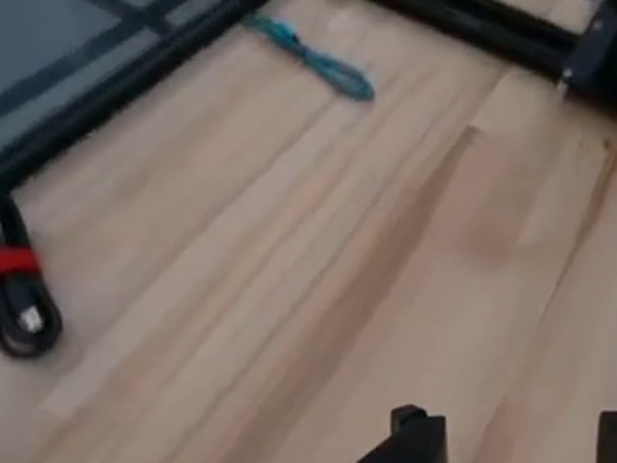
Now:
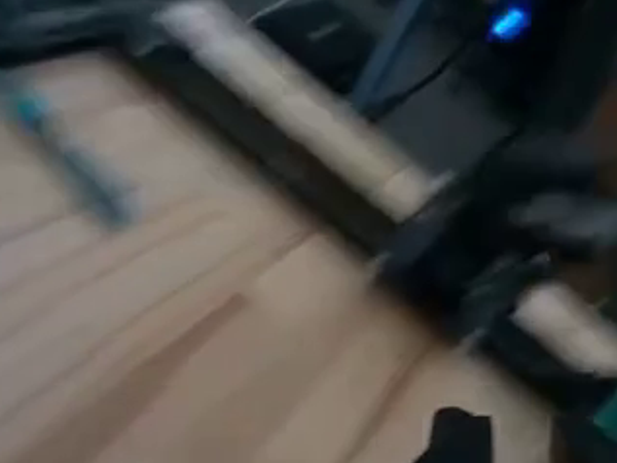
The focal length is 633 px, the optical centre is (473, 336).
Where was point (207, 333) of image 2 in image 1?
[454, 160]
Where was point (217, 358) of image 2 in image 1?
[467, 176]
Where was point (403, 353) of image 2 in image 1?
[608, 143]
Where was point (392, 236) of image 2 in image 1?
[571, 53]
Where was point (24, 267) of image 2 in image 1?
[324, 141]
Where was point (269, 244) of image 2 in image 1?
[476, 85]
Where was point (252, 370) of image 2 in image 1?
[494, 179]
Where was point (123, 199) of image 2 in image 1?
[364, 80]
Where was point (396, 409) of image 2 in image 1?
[611, 188]
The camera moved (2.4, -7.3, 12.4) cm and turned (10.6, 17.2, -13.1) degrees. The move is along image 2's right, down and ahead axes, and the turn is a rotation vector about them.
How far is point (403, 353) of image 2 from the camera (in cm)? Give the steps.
Same point in image 1: (608, 143)
Lens distortion: small
With the camera's turn undone = (608, 143) rotated by (-10.6, -17.2, 13.1) degrees = (440, 281)
Parallax in y = 281 - 353 = -72 px
Pixels from centre = 281 - 336 = -55 px
Depth = (focal length * move down - pixels from centre * move ahead) / parallax = (633 * (-7.3) - (-55) * 12.4) / (-72) = (-4620.9 - (-682)) / (-72) = -3938.9 / (-72) = 54.7 cm
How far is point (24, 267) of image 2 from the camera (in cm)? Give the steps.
Same point in image 1: (324, 141)
Lens distortion: too large to triangulate
Depth ≈ 39.3 cm
